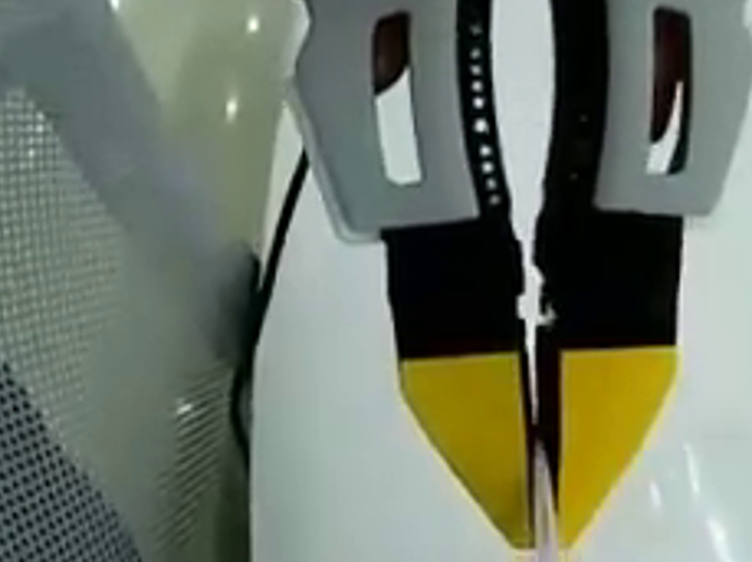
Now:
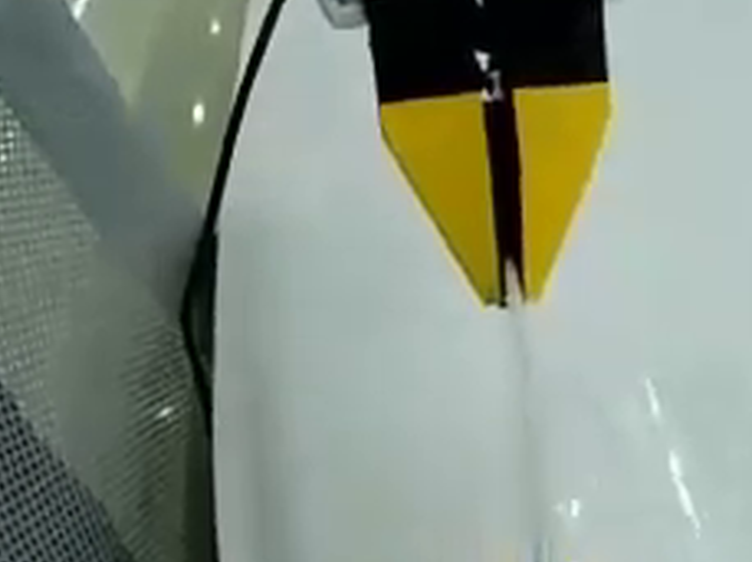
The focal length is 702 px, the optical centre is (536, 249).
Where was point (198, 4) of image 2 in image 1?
[237, 3]
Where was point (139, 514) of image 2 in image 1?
[167, 525]
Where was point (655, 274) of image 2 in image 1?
[691, 314]
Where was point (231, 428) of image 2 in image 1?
[260, 450]
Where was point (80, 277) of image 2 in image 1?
[113, 287]
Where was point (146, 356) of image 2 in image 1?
[177, 362]
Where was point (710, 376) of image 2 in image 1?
[741, 420]
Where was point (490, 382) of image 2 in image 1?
hidden
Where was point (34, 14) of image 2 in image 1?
[78, 18]
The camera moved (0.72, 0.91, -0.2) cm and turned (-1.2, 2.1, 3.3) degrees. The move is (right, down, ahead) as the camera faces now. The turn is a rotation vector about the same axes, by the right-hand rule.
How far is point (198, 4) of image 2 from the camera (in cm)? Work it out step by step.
Same point in image 1: (237, 3)
Lens distortion: too large to triangulate
Estimated depth ≈ 199.0 cm
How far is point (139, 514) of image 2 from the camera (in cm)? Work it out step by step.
Same point in image 1: (167, 525)
Lens distortion: too large to triangulate
Estimated depth ≈ 21.9 cm
